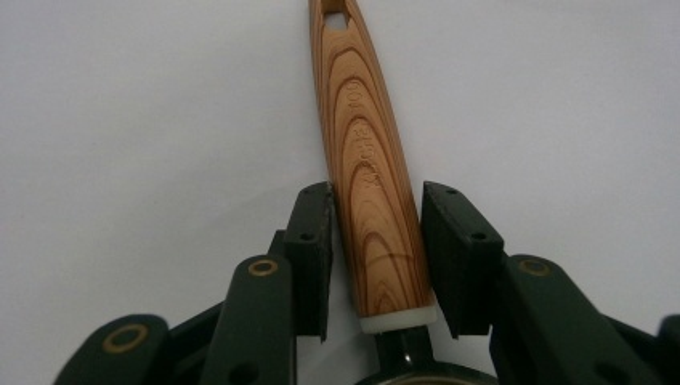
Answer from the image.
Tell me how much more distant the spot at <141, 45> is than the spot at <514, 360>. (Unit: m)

0.066 m.

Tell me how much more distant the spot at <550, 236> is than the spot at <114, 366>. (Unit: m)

0.061 m.

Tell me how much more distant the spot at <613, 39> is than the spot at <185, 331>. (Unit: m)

0.069 m.

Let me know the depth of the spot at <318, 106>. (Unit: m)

0.116 m.

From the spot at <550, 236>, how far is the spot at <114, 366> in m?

0.117 m.

